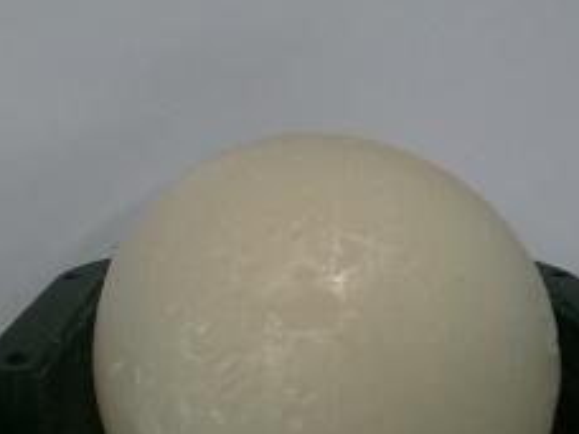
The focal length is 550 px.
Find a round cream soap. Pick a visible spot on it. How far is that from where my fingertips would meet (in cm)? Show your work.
Where the fingertips would meet: pixel (298, 298), depth ≈ 11.4 cm
Round cream soap: pixel (328, 341), depth ≈ 6.6 cm
Ahead = object depth - fingertip depth = 6.6 - 11.4 = -4.8 cm
Right of the fingertips ≈ 0.0 cm
Down from the fingertips ≈ 0.2 cm
Distance = √(ahead² + right² + down²) = √((-4.8)² + 0.0² + 0.2²) = 4.8 cm
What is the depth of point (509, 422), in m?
0.067
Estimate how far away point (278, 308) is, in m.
0.068
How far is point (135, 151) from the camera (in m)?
0.129
